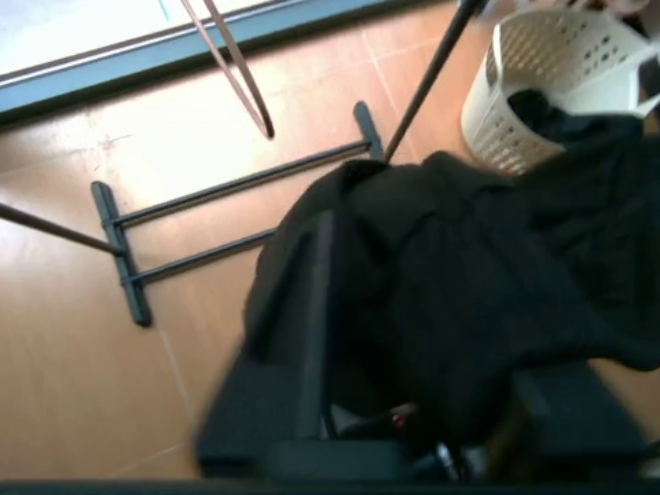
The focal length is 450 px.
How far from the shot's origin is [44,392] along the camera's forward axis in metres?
1.182

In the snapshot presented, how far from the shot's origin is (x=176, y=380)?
120.1 centimetres

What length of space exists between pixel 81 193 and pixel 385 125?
0.878m

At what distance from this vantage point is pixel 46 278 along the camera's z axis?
48.26 inches

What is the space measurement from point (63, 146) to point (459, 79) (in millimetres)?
1185

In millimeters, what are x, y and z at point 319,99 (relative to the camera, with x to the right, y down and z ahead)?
(-29, -444, 1353)

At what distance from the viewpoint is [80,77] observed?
1259mm

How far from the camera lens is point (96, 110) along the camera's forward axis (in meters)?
1.302

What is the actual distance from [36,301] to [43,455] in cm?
38.6

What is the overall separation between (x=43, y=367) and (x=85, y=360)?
104 millimetres

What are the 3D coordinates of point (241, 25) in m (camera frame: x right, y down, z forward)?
(-0.256, -0.647, 1.320)

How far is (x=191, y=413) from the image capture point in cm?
118.6

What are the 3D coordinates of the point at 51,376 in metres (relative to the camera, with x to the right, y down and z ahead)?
(-0.712, 0.330, 1.190)

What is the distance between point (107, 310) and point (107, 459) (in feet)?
1.237

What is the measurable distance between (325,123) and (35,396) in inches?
41.83

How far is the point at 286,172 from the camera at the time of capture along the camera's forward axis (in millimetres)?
1300

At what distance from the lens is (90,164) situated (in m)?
1.277

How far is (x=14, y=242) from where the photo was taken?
1.236 metres
